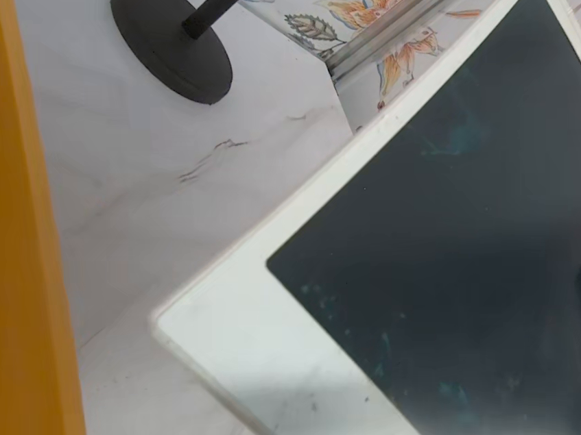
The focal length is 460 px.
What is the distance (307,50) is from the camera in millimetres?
739

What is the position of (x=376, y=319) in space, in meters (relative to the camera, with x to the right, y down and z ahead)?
(0.022, 0.025, 0.119)

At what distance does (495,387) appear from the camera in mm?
131

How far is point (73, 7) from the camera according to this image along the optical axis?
424 mm

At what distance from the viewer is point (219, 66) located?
0.510 meters

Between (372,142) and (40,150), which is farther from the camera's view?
(40,150)

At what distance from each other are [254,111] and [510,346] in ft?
1.461

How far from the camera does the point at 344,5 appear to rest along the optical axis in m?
0.749

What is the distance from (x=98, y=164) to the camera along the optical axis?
36.5cm

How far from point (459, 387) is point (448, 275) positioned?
0.032m

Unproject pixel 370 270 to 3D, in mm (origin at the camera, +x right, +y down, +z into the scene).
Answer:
(22, 13, 122)

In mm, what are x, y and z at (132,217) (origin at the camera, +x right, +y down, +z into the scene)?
(-100, 2, 361)

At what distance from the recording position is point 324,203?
121 millimetres

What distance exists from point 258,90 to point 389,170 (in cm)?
46.1

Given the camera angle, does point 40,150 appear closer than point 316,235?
No

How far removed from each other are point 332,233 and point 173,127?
0.341 m

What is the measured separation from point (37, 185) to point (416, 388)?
7.24 inches

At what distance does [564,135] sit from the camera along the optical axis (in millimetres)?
185

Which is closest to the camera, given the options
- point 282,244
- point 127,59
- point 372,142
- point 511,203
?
point 282,244

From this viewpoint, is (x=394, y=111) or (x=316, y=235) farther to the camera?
(x=394, y=111)

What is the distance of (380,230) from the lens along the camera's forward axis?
0.415 ft

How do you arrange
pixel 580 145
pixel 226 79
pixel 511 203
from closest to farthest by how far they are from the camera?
1. pixel 511 203
2. pixel 580 145
3. pixel 226 79

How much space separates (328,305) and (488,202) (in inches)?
2.91
